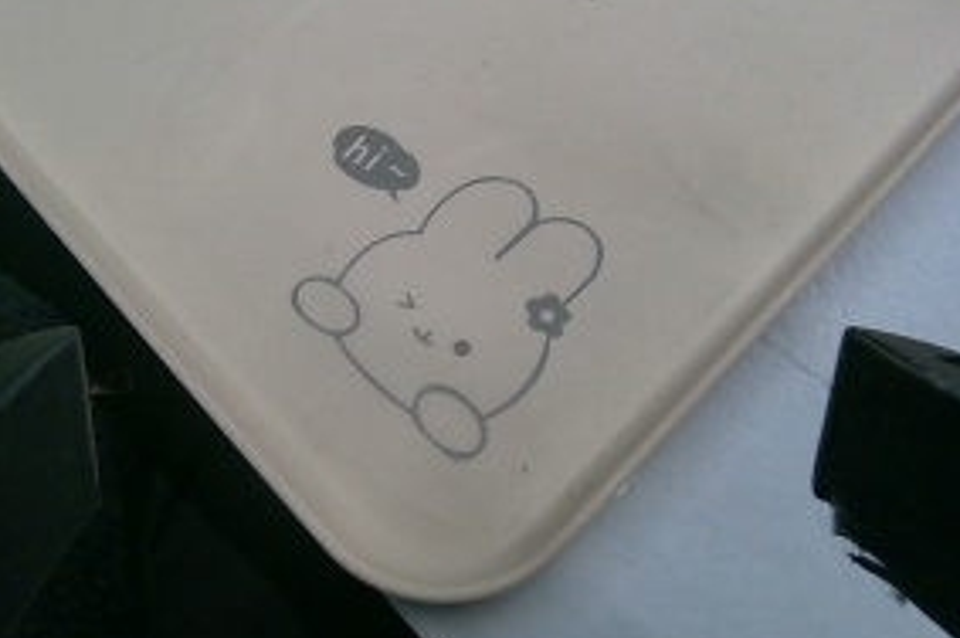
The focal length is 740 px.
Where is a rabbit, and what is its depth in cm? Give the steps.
Location: (439, 310)
Endpoints: (373, 385), (539, 215)
Size in the image = √((539 - 373)² + (385 - 215)²) = 238 px
Real size ≈ 6.6 cm
Distance = focal length · real size / size in the image = 740 · 6.6 / 238 = 20.5 cm
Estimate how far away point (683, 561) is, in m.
0.160
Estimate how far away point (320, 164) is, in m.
0.226
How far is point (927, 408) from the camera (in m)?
0.077
